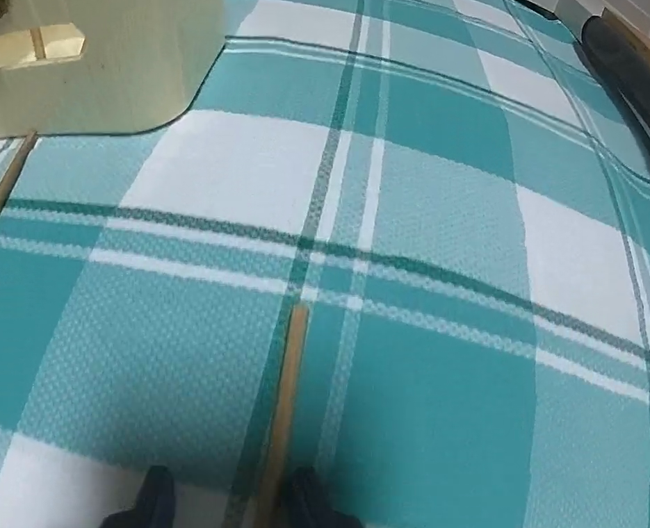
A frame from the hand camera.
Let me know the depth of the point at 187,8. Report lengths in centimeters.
~17.0 cm

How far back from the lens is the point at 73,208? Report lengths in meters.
~0.159 m

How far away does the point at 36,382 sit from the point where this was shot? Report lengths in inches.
~4.5 in

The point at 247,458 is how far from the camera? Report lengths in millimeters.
~115 mm

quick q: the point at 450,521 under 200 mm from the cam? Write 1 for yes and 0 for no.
1

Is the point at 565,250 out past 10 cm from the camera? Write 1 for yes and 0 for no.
1

